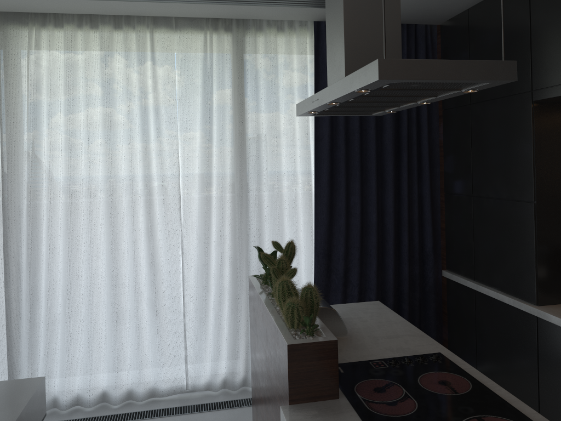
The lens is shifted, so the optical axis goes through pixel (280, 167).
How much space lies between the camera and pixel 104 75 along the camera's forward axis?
10.3ft

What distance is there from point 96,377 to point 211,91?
6.66ft

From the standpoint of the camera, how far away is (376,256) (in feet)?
11.3

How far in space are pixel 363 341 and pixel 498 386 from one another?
0.61 meters

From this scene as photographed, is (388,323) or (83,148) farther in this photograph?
(83,148)

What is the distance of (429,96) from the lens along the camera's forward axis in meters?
1.79

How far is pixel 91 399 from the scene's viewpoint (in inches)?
124

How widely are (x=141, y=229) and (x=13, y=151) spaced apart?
938 millimetres

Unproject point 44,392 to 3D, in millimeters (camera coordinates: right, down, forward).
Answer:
(-1210, 1156, 2483)

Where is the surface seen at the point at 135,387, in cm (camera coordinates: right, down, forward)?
(-97, 147, 323)

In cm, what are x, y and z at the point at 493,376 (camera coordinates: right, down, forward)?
(132, 130, 301)

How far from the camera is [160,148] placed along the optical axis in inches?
127

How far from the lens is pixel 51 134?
3.11 m

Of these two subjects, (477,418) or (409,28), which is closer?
(477,418)

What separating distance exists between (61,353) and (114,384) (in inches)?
15.7

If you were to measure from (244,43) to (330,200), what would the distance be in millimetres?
1247

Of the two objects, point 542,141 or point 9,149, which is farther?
point 9,149

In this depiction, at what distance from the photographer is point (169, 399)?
129 inches

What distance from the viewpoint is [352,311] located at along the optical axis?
8.57 ft

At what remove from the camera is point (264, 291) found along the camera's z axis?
2.30 metres

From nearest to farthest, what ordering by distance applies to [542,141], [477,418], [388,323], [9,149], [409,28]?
[477,418] < [388,323] < [542,141] < [9,149] < [409,28]

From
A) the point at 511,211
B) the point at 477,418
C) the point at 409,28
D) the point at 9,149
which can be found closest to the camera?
the point at 477,418

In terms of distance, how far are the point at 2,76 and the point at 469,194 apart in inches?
122
